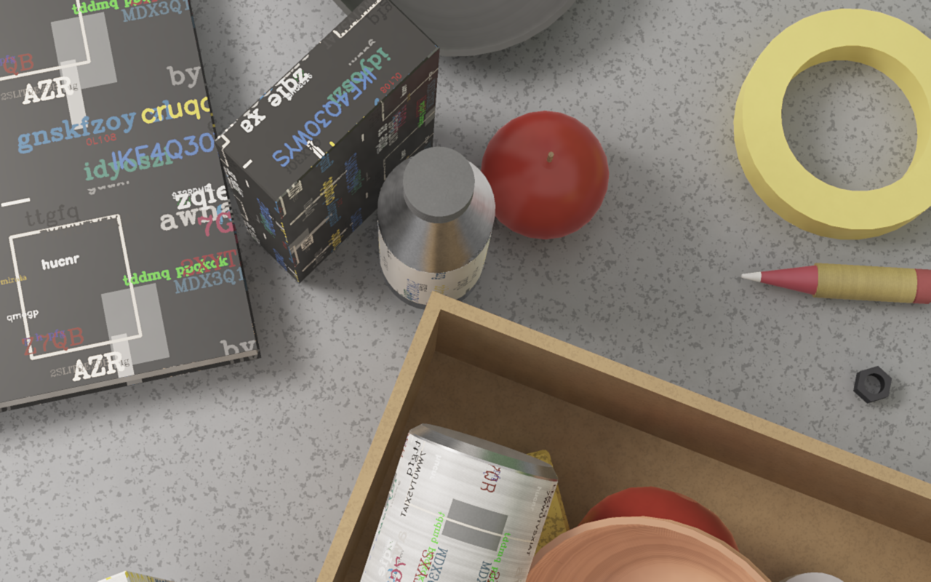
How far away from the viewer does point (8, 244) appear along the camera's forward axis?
0.869 meters

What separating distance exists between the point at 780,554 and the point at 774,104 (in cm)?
22.4

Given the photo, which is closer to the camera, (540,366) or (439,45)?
(540,366)

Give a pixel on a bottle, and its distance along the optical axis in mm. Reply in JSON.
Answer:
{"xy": [434, 226], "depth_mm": 766}

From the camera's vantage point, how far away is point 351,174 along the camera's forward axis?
801mm

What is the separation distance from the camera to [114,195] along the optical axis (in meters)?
0.876

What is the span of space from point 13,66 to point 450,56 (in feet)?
0.707

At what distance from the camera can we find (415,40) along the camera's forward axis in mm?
745

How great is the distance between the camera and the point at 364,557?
2.865 feet

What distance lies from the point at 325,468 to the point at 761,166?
26.3 centimetres

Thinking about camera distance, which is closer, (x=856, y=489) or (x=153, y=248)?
(x=856, y=489)

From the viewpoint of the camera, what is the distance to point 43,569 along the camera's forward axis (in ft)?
2.853

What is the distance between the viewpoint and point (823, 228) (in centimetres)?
90.1

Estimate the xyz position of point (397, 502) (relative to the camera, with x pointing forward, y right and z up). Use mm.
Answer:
(742, -28, -87)

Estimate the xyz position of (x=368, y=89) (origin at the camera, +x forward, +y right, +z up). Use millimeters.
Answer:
(740, -40, 83)

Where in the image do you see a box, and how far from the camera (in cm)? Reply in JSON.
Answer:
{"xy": [332, 134], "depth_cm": 73.6}

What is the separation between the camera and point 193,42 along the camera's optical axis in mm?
892

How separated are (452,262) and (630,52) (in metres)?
0.199
